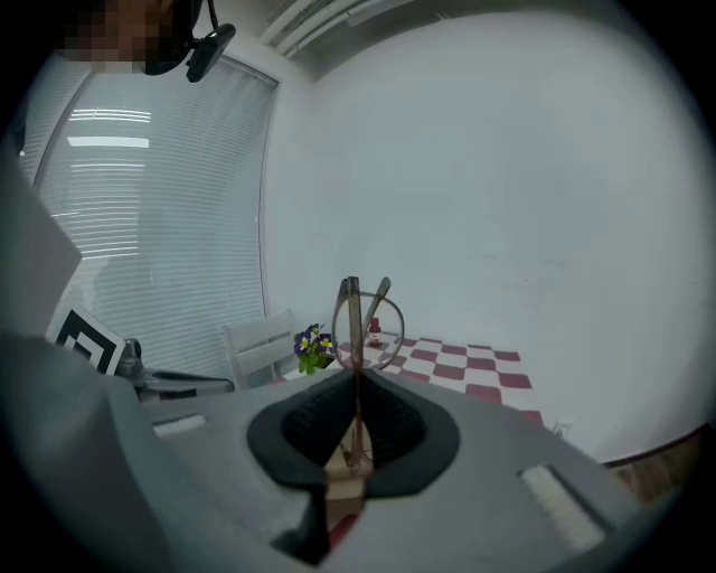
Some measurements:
Query: quick q: the surface at (x=292, y=355) under 10 inches from the cam?
Result: Nope.
Query: Check which of the surface at (x=269, y=318) and the surface at (x=476, y=269) is farther from the camera. Use a full sentence.
Result: As for the surface at (x=269, y=318) and the surface at (x=476, y=269), the farther away is the surface at (x=269, y=318).
Query: What is the depth value of the surface at (x=290, y=148)? Use a full sentence.
Result: The z-distance from the camera to the surface at (x=290, y=148) is 31.6 inches.
Query: Say whether the surface at (x=407, y=282) is located less than 44 inches from the camera that shot this.
Result: Yep.
Query: please estimate depth for the surface at (x=427, y=135)
Use a full sentence.
Result: The image puts the surface at (x=427, y=135) at a depth of 20.2 inches.
Query: What's the distance to the surface at (x=385, y=198) from the camera position? Use a full sentence.
Result: From the look of it, the surface at (x=385, y=198) is 25.9 inches from the camera.
